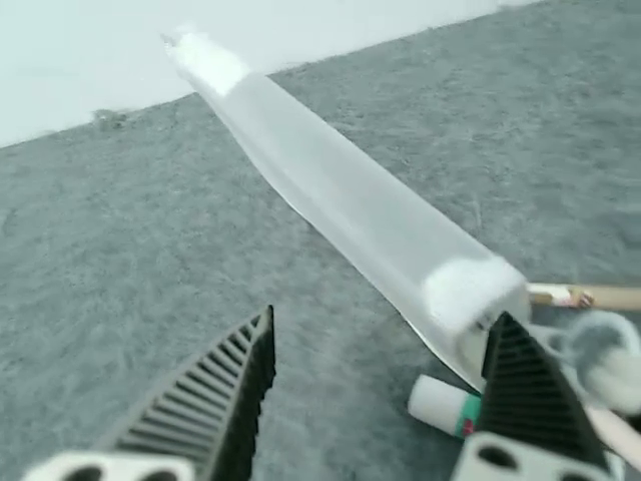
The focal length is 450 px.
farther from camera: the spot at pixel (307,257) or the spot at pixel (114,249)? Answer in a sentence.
Of the spot at pixel (307,257) and the spot at pixel (114,249), the one sitting further away is the spot at pixel (114,249).

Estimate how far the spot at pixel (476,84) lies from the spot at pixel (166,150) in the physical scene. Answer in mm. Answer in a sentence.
A string stretched from the spot at pixel (166,150) to the spot at pixel (476,84) would measure 279 mm.

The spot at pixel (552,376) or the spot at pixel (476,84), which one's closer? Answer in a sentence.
Comparing how far the spot at pixel (476,84) and the spot at pixel (552,376) are from the camera, the nearer is the spot at pixel (552,376).

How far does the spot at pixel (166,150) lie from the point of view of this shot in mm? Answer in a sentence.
Measured from the camera, the spot at pixel (166,150) is 423 mm away.

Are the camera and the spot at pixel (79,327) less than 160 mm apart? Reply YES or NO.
NO

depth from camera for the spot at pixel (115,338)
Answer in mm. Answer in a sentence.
The z-distance from the camera to the spot at pixel (115,338) is 299 mm.

